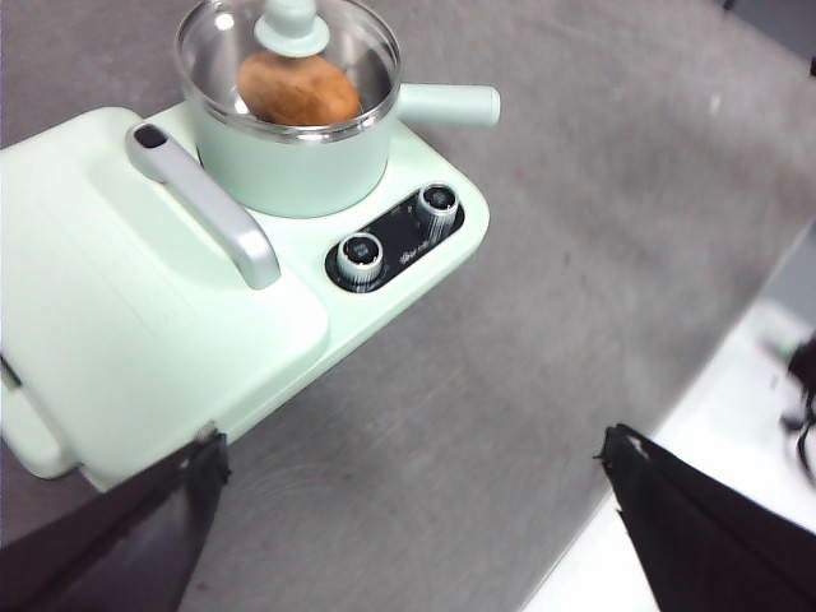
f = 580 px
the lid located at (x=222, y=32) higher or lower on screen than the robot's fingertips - Higher.
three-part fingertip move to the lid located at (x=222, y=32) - Left 14 cm, up 11 cm and forward 35 cm.
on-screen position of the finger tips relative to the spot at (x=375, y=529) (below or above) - Above.
